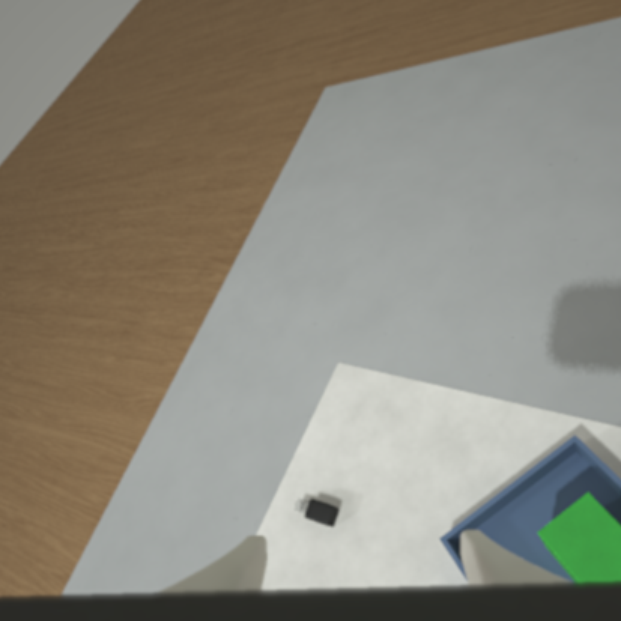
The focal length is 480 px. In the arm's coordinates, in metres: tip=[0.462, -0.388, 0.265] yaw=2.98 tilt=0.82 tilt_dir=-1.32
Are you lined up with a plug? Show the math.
Plug: pixel (318, 511)
Spot straight below the gripper: (529, 619)
Gap right in the image ≈ -0.166 m
Gap up in the image ≈ 0.092 m
Image right, in the arm's axes = (cos(yaw), sin(yaw)) = (cos(2.98), sin(2.98)) = (-0.987, 0.161)
Image up, in the arm's axes = (-sin(yaw), cos(yaw)) = (-0.161, -0.987)
Move = gap right * image right + gap up * image up = -0.166 * (-0.987, 0.161) + 0.092 * (-0.161, -0.987) = (0.149, -0.118) m
Target = tip + move = (0.462, -0.388) + (0.149, -0.118) = (0.611, -0.506) m
Distance to move = sqrt(0.149^2 + (-0.118)^2) = 0.190 m
Lined up (within 0.02 m)? 0.190 >= 0.02, so no
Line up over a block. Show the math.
Block: pixel (596, 545)
Spot straight below the gripper: (529, 619)
Gap right in the image ≈ 0.054 m
Gap up in the image ≈ 0.034 m
Image right, in the arm's axes = (cos(yaw), sin(yaw)) = (cos(2.98), sin(2.98)) = (-0.987, 0.161)
Image up, in the arm's axes = (-sin(yaw), cos(yaw)) = (-0.161, -0.987)
Move = gap right * image right + gap up * image up = 0.054 * (-0.987, 0.161) + 0.034 * (-0.161, -0.987) = (-0.059, -0.025) m
Target = tip + move = (0.462, -0.388) + (-0.059, -0.025) = (0.403, -0.413) m
Distance to move = sqrt((-0.059)^2 + (-0.025)^2) = 0.064 m
Lined up to begin with (within 0.02 m)? 0.064 >= 0.02, so no
